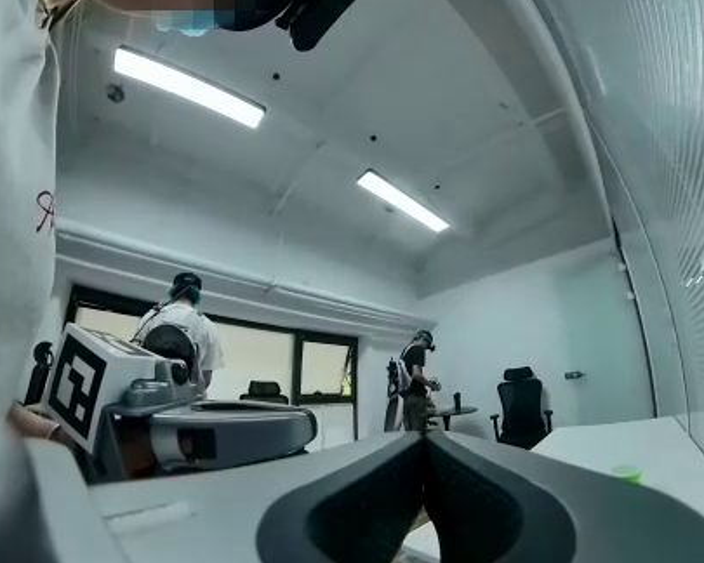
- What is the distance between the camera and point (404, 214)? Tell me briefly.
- Point (404, 214) appears at a camera distance of 380 centimetres.
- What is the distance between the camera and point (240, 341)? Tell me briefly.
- Point (240, 341) appears at a camera distance of 326 centimetres.
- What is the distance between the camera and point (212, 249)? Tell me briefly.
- Point (212, 249) appears at a camera distance of 298 centimetres.
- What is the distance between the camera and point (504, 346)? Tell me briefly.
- Point (504, 346) appears at a camera distance of 301 centimetres.
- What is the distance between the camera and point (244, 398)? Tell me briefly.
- Point (244, 398) appears at a camera distance of 270 centimetres.
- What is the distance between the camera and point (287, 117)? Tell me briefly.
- Point (287, 117) appears at a camera distance of 238 centimetres.
